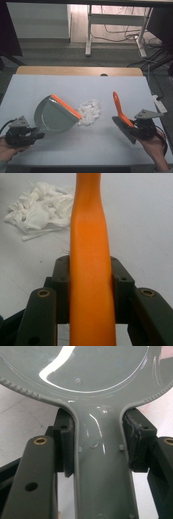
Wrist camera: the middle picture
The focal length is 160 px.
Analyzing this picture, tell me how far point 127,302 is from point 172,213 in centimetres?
25.0

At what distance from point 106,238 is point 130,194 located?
0.779 ft

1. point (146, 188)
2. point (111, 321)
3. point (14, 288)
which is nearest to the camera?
point (111, 321)

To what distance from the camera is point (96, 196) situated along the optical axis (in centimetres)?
12.0

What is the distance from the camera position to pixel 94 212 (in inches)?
4.46

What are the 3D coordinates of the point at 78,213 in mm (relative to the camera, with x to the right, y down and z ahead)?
(-6, -33, 113)

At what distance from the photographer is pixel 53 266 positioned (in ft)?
0.693

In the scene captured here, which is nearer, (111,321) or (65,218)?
(111,321)

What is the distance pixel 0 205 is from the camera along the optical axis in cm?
27.2

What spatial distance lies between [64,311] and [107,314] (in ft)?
0.069

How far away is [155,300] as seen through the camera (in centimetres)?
7.0

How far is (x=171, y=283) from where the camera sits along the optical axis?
0.206 metres

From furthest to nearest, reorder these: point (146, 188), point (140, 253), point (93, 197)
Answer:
1. point (146, 188)
2. point (140, 253)
3. point (93, 197)

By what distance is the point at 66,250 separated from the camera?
0.742ft

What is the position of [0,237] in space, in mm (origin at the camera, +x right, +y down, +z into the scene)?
(-134, -35, 234)

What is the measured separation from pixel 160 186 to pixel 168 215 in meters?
0.081

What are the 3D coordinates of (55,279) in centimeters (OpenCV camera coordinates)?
(-1.5, 1.0, 7.8)

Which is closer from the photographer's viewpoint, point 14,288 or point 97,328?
point 97,328

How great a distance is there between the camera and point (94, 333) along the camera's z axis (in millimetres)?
72

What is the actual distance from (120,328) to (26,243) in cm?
17.1

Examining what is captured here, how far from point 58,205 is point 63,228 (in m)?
0.041

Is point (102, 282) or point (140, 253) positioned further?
point (140, 253)

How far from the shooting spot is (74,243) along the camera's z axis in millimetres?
96
